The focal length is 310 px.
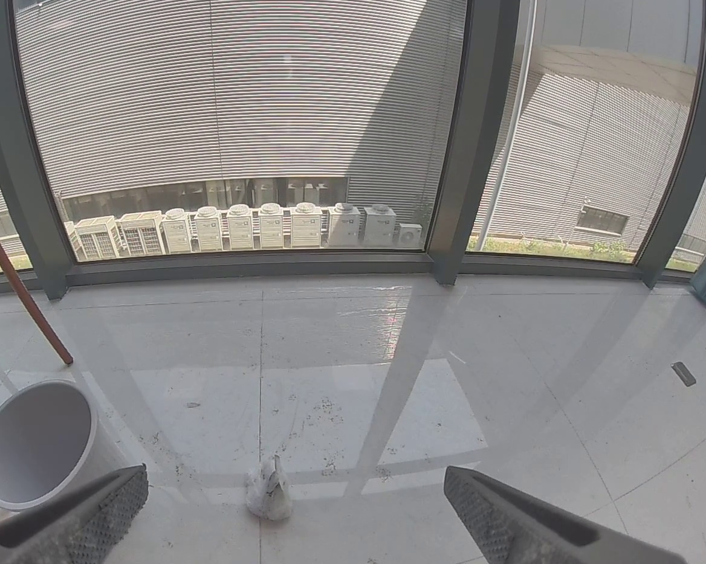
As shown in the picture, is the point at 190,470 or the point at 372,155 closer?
the point at 190,470

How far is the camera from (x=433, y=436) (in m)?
0.638

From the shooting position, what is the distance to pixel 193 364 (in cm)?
70.9

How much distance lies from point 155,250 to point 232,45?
0.732 m

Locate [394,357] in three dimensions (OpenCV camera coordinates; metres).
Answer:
(0.113, 0.197, 0.824)

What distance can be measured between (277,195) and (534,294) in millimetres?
1039

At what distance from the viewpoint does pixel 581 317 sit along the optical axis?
110.5 cm

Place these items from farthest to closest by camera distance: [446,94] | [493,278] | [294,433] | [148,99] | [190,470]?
[493,278] > [446,94] > [148,99] > [294,433] > [190,470]

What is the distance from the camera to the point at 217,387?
66.4cm

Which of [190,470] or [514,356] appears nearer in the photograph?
[190,470]

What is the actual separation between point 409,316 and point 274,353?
43.4 centimetres

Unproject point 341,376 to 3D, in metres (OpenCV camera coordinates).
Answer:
(-0.026, 0.230, 0.746)

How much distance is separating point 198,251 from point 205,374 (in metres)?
0.533

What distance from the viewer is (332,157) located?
984mm

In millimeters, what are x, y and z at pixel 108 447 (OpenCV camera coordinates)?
(-378, 254, 350)

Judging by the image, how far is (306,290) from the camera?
1025 mm

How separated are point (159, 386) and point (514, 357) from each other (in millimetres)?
981

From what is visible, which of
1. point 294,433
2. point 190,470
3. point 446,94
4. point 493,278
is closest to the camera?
point 190,470

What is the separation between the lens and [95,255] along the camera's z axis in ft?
3.091

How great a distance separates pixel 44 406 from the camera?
1.138 feet

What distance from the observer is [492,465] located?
588 millimetres

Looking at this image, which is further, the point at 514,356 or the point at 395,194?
the point at 395,194

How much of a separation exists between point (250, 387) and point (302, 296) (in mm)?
383
